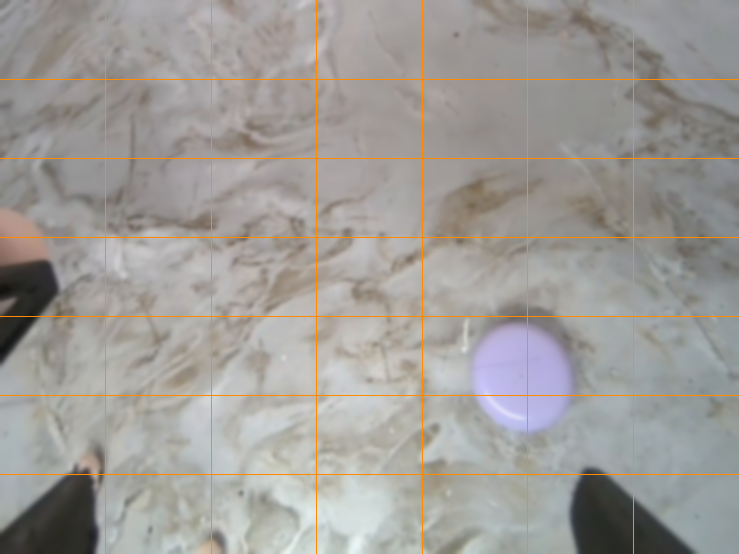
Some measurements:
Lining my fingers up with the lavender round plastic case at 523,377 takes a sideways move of 0.096 m right.
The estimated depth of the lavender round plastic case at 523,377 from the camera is 0.242 m.
